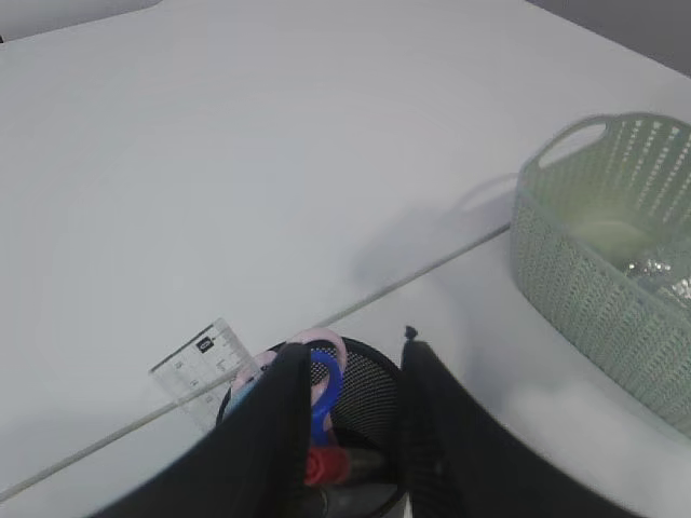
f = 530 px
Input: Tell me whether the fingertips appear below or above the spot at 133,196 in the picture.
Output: In the picture, the fingertips are below the spot at 133,196.
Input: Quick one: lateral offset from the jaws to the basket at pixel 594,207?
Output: 187 mm to the right, roughly.
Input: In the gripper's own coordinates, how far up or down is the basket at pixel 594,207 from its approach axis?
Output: Move 51 mm down.
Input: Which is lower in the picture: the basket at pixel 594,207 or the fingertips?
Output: The fingertips are lower in the picture.
